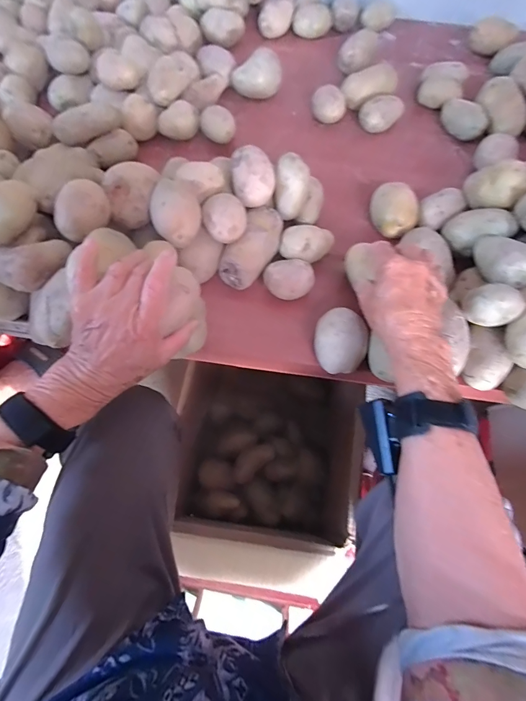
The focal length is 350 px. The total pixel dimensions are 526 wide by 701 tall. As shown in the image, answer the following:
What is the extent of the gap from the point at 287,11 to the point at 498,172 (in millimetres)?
524

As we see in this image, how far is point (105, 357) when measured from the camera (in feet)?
1.025

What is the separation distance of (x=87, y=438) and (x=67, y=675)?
0.685 ft

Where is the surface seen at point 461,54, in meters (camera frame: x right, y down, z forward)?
(0.378, -0.563, 0.676)

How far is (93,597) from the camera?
34.2cm

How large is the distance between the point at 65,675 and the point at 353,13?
1.042 metres

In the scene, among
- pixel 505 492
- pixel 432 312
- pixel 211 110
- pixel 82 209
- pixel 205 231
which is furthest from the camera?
pixel 505 492

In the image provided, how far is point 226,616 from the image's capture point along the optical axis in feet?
2.030

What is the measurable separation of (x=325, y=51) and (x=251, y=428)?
2.413ft

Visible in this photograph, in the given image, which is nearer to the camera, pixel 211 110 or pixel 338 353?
pixel 338 353

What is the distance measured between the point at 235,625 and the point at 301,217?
666 millimetres

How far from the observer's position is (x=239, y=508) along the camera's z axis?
0.631 m

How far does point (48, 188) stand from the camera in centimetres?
37.8

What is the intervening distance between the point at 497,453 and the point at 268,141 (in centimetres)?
66.7

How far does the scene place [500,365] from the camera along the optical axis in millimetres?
385

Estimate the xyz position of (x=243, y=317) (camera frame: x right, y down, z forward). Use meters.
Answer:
(-0.024, -0.041, 0.443)

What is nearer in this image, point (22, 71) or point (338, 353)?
point (338, 353)

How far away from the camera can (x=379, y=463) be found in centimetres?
32.5

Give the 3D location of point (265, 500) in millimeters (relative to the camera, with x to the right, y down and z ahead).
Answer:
(5, 277, 653)

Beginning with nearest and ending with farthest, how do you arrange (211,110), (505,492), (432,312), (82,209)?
(432,312) → (82,209) → (211,110) → (505,492)

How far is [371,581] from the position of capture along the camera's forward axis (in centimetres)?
31.2

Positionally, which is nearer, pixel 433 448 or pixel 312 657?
pixel 433 448

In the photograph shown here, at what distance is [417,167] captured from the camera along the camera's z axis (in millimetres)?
533
